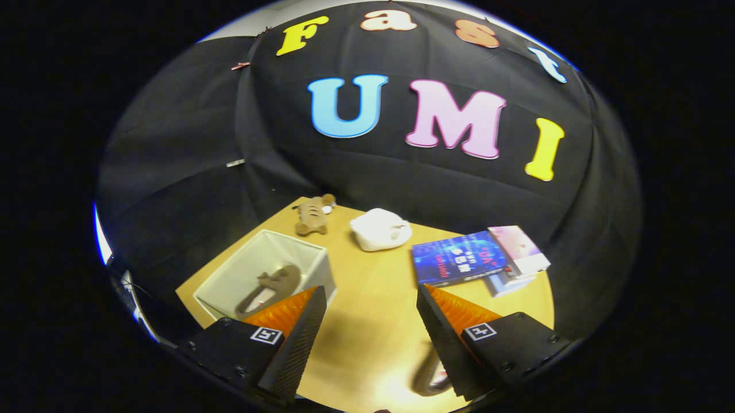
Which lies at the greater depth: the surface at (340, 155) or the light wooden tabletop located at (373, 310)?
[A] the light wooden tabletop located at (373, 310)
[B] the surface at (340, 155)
B
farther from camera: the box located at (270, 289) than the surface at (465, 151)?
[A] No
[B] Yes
A
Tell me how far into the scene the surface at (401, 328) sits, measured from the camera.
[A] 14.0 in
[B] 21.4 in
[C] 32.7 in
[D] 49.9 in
A
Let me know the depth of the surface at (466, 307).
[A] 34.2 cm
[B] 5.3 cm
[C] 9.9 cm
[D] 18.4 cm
C
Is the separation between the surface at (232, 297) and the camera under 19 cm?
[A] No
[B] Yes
A
